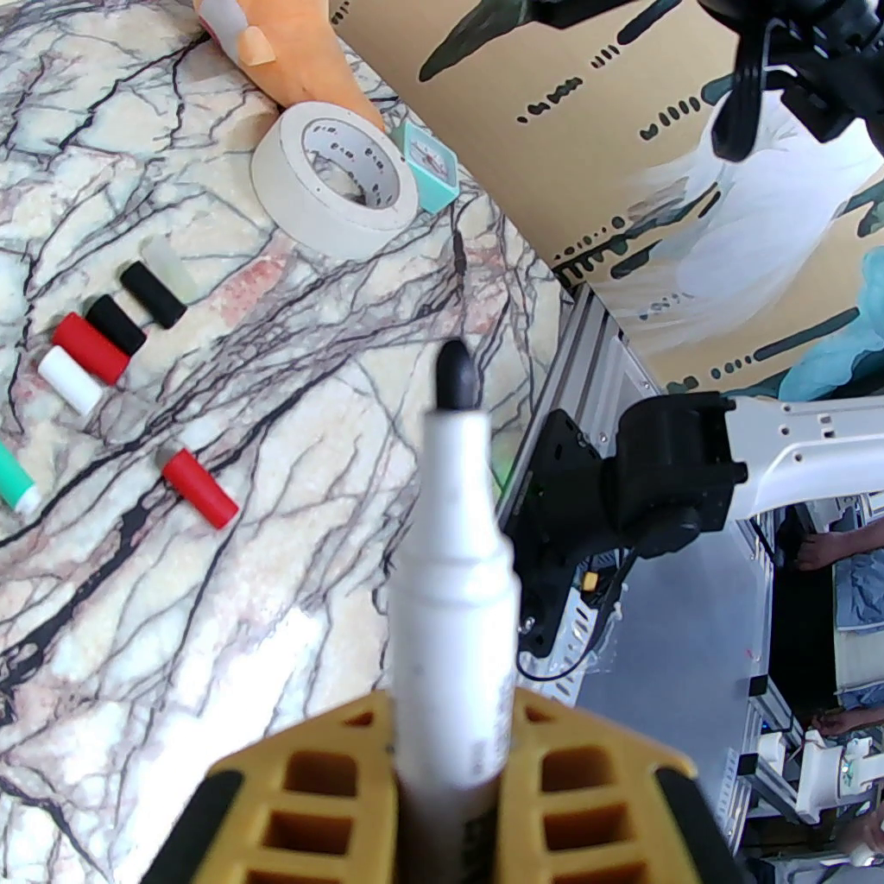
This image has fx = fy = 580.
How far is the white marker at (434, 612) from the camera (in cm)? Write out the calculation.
Actual size ≈ 1.3 cm
Edge pixels: (388, 612), (517, 612)
Size in pixels = 517 - 388 = 129 px
Depth = focal length · actual size / size in pixels = 580 · 1.3 / 129 = 5.8 cm
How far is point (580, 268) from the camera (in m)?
0.61
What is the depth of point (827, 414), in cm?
29.0
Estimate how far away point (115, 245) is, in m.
0.25
